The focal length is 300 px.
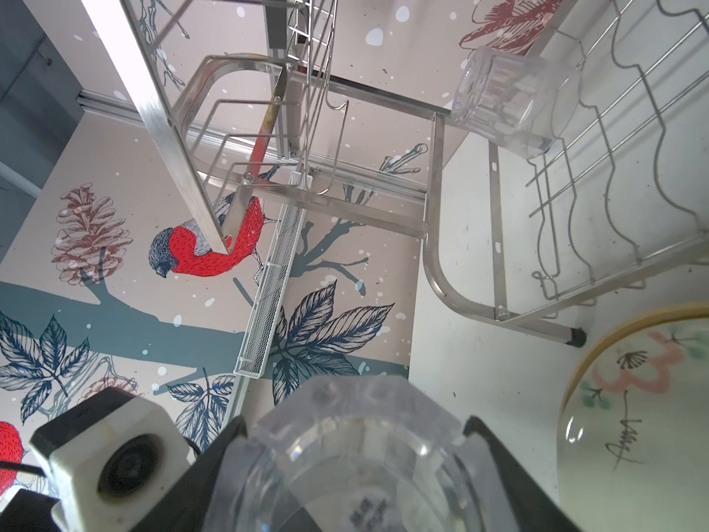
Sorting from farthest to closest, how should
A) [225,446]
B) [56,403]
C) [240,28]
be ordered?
[56,403] > [240,28] > [225,446]

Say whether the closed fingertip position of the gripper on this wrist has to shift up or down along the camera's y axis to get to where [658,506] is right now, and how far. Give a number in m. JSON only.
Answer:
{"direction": "down", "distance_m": 0.082}

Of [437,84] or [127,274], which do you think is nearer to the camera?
[437,84]

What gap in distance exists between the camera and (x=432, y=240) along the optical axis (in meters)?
0.284

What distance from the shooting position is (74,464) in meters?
0.102

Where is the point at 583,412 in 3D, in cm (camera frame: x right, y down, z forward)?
(16.9, 10.0, 21.9)

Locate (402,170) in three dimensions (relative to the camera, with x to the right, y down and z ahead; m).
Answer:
(0.134, -0.251, 0.831)

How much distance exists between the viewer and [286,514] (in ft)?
0.228

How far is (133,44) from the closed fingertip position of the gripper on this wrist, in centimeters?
14.1

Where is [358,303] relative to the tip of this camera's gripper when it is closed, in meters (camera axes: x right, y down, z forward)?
(0.011, 0.041, 0.683)

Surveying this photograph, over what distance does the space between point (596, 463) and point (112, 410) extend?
0.290 meters

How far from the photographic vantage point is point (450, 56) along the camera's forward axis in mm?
541

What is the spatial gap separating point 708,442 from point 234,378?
28.11 inches

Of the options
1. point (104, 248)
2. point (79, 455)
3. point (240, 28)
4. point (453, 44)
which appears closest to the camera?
point (79, 455)

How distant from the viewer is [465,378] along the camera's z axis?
0.448m

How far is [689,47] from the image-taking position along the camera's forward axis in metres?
0.224

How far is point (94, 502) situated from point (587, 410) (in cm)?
28.4

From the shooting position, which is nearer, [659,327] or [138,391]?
[659,327]

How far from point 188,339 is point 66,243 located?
1.176 ft

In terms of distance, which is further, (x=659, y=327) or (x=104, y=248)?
(x=104, y=248)

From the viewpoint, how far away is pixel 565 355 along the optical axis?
284 millimetres

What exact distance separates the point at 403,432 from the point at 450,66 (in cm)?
64.1

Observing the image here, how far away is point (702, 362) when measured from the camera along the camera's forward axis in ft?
0.525

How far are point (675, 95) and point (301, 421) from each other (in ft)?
1.129

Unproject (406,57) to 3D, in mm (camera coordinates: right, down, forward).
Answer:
(99, -370, 559)

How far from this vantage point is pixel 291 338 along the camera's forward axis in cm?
72.9

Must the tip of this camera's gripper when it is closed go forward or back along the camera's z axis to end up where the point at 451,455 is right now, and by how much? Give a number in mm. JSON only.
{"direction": "back", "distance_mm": 22}
